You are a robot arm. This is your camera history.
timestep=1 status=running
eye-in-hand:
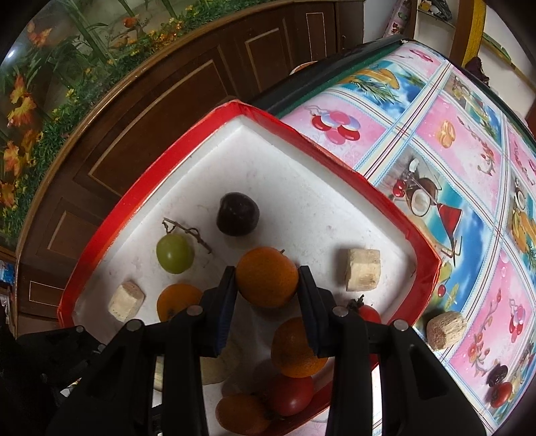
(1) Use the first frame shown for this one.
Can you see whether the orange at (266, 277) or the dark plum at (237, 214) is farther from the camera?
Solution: the dark plum
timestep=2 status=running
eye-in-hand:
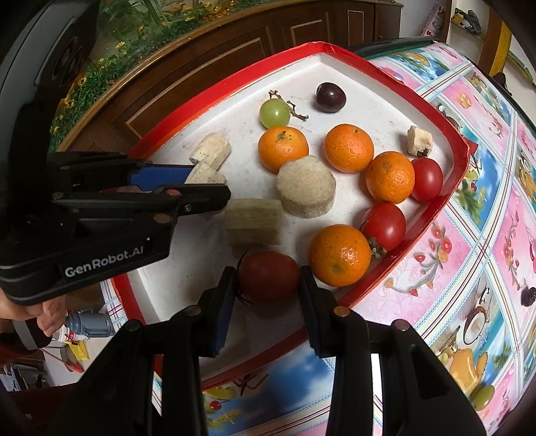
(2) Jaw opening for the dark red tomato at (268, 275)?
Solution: 33mm
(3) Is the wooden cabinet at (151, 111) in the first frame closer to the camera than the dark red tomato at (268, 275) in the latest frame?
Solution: no
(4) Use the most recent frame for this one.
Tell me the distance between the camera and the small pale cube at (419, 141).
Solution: 115mm
